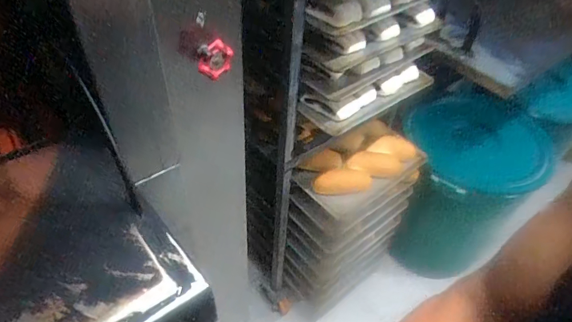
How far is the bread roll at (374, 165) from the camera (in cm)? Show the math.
Opposite edges: (346, 160), (402, 168)
Physical size ≈ 13.9 cm
Apparent size = √((402 − 346)² + (168 − 160)²) = 57 px
Focal length ≈ 410 px
Depth = focal length × physical size ÷ apparent size = 410 × 13.9 ÷ 57 = 100.0 cm
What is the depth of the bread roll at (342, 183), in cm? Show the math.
Opposite edges: (312, 183), (372, 180)
Physical size ≈ 13.8 cm
Apparent size = √((372 − 312)² + (183 − 180)²) = 60 px
Depth = focal length × physical size ÷ apparent size = 410 × 13.8 ÷ 60 = 94.3 cm
